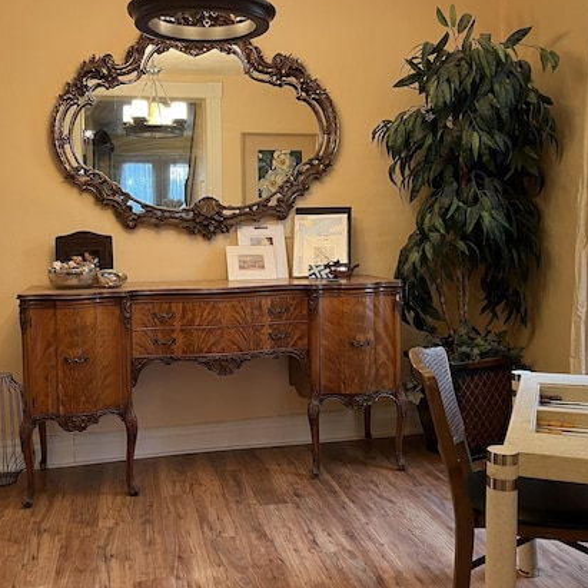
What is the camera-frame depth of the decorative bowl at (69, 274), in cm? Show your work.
Edges: (47, 275), (96, 275)
True span across the line of sight ≈ 24.2 cm
Apparent span = 96 − 47 = 49 px
Focal length ≈ 680 px
Distance = focal length × true span / apparent span = 680 × 24.2 / 49 = 335.8 cm
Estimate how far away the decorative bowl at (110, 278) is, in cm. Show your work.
Edges: (97, 278), (127, 278)
True span across the line of sight ≈ 14.6 cm
Apparent span = 127 − 97 = 30 px
Distance = focal length × true span / apparent span = 680 × 14.6 / 30 = 330.9 cm
